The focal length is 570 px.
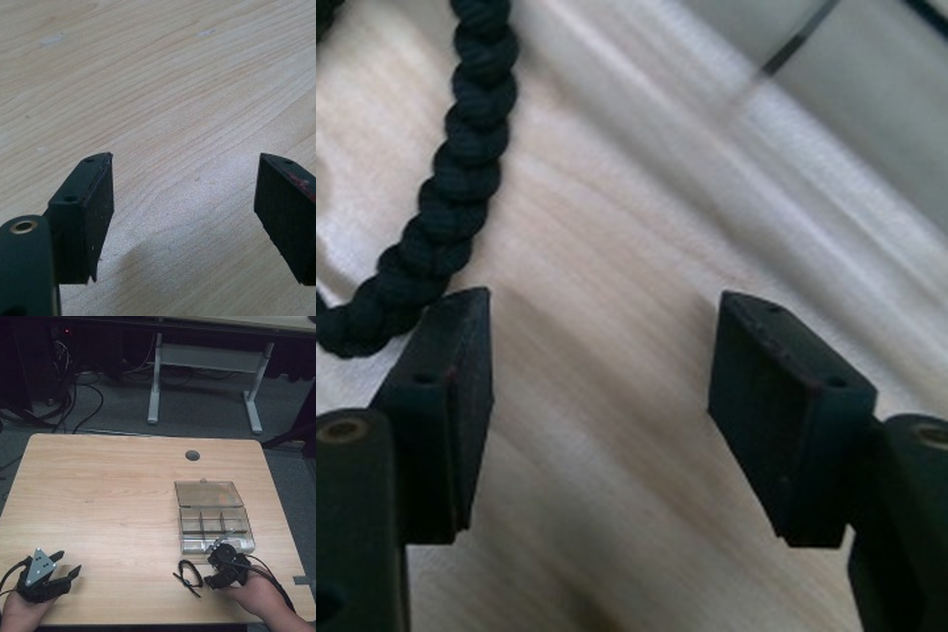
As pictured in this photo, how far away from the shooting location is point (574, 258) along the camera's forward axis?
0.353ft

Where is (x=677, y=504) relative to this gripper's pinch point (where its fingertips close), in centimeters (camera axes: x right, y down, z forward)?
(1.5, 3.0, 0.1)

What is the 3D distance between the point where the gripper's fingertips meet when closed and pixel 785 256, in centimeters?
3.9

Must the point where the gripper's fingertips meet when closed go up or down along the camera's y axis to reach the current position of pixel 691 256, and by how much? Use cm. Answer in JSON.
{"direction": "up", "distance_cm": 1.8}

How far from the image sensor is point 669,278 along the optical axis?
0.110 m

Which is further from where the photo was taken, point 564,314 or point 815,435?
point 564,314

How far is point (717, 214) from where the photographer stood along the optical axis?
111 mm

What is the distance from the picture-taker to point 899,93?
113 mm

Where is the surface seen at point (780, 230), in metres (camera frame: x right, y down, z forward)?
(0.028, -0.016, 0.113)

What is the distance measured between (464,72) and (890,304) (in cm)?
9.0

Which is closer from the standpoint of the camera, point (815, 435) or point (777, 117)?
point (815, 435)

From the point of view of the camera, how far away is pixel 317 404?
10.3 centimetres

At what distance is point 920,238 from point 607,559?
0.283ft

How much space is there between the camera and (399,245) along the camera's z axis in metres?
0.095

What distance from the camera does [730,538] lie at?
0.377ft

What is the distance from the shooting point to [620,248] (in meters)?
0.109

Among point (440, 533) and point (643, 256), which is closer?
point (440, 533)

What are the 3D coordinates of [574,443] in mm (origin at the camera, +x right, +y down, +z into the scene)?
(-11, 25, 110)

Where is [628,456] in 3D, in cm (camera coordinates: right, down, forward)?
(-0.1, 2.7, 11.1)

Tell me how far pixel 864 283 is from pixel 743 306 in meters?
0.038

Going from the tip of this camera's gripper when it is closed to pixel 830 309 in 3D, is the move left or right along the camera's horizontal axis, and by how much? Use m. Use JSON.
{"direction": "right", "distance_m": 0.043}

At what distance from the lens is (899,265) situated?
11.6 cm

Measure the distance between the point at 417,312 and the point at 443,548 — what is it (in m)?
0.048

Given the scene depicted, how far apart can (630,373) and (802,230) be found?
0.042 m

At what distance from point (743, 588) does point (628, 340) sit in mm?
54
